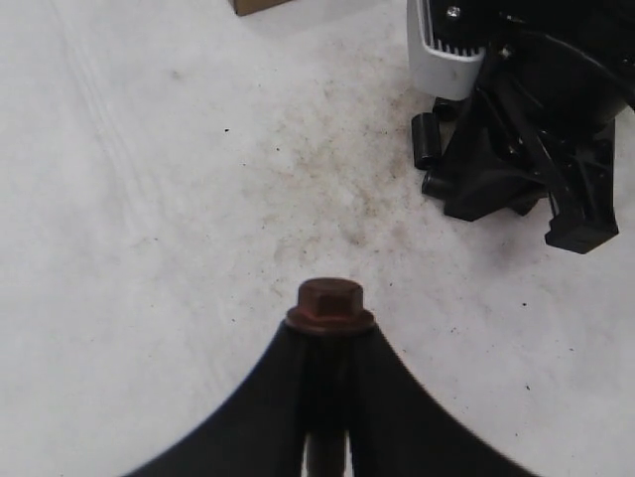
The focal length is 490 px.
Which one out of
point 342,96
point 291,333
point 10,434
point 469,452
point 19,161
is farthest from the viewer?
point 342,96

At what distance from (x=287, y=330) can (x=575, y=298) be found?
246 millimetres

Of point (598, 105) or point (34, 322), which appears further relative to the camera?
point (34, 322)

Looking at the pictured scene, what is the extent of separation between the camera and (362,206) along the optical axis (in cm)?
30.4

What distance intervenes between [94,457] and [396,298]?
0.566ft

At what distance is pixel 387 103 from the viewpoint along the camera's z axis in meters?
0.337

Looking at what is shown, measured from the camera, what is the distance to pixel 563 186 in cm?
20.4

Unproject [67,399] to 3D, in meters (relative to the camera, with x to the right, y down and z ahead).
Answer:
(-0.124, 0.091, 0.245)

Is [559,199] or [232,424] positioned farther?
[559,199]

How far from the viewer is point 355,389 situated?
92mm

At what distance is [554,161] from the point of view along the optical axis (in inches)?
8.19

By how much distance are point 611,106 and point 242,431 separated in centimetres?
20.2

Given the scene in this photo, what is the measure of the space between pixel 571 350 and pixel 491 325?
1.81 inches

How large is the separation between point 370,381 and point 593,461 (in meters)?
0.239

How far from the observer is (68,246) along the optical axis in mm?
276

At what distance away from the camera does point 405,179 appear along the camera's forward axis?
315 mm

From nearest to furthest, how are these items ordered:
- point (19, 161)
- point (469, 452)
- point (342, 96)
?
point (469, 452) < point (19, 161) < point (342, 96)

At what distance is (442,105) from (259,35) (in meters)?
0.138

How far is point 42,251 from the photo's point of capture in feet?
0.897

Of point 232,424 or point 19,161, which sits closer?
point 232,424

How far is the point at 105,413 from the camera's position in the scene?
0.244 meters

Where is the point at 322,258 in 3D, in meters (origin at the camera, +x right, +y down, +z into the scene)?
(0.003, 0.025, 0.288)

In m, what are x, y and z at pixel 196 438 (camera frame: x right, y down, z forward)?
(-0.017, 0.031, 0.069)
